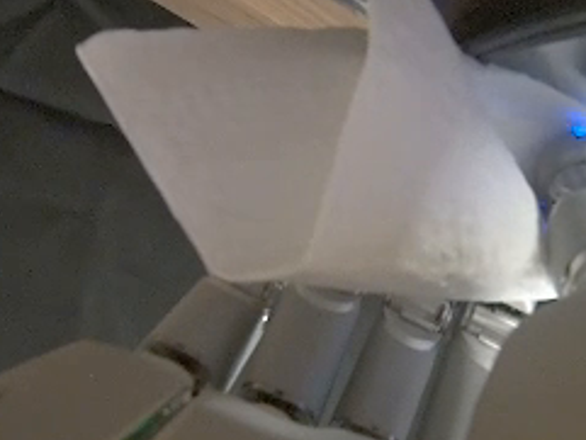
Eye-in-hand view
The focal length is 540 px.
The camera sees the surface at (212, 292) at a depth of 11 centimeters.
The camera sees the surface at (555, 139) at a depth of 10 centimeters.
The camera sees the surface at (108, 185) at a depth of 45 centimeters.
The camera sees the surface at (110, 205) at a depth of 45 centimeters.
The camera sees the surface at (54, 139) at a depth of 45 centimeters.
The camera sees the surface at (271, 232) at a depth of 11 centimeters.
